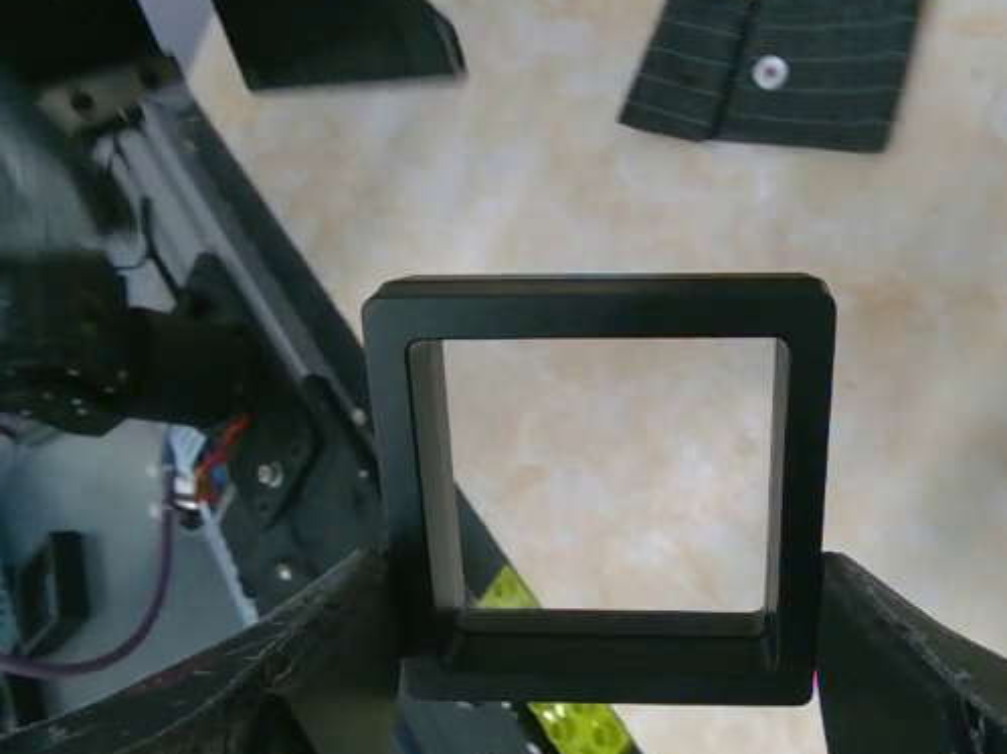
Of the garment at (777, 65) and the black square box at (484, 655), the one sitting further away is the garment.
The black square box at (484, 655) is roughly 6.7 cm across.
